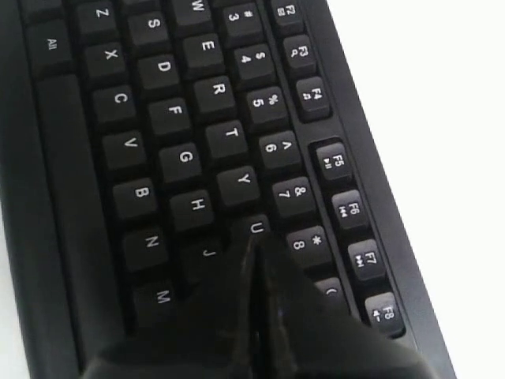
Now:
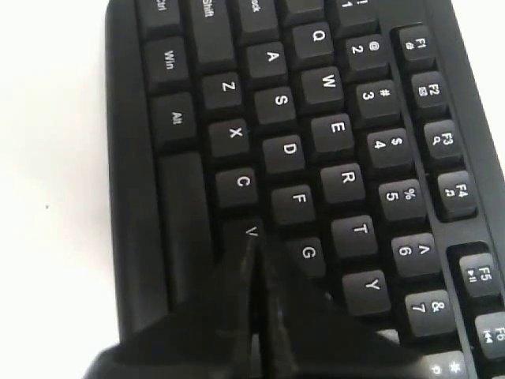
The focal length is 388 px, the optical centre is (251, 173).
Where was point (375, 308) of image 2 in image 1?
[247, 198]
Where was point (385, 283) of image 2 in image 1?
[255, 177]
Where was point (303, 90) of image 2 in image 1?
[174, 14]
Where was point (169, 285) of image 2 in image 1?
[52, 200]
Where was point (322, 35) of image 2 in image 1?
out of view
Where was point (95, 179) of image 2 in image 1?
out of view
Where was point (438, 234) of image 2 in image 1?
[299, 133]
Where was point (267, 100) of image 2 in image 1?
[140, 24]
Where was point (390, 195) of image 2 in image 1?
[257, 101]
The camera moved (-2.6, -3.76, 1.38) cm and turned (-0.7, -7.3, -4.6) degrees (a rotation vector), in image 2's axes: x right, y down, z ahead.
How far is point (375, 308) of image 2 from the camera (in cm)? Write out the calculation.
Same point in image 1: (247, 198)
Lens distortion: small
With the camera's turn undone = (247, 198) rotated by (0.7, 7.3, 4.6) degrees = (295, 195)
Disparity in y = 195 - 308 = -113 px
Pixels from centre = 195 - 173 = 22 px
Depth = (focal length * move down - pixels from centre * move ahead) / disparity = (388 * (-3.76) - 22 * 1.38) / (-113) = (-1458.88 - 30.36) / (-113) = -1489.24 / (-113) = 13.2 cm
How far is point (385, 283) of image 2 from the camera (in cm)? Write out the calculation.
Same point in image 1: (255, 177)
Lens distortion: small
With the camera's turn undone = (255, 177) rotated by (0.7, 7.3, 4.6) degrees = (305, 175)
Disparity in y = 175 - 283 = -108 px
Pixels from centre = 175 - 173 = 2 px
Depth = (focal length * move down - pixels from centre * move ahead) / disparity = (388 * (-3.76) - 2 * 1.38) / (-108) = (-1458.88 - 2.76) / (-108) = -1461.64 / (-108) = 13.5 cm
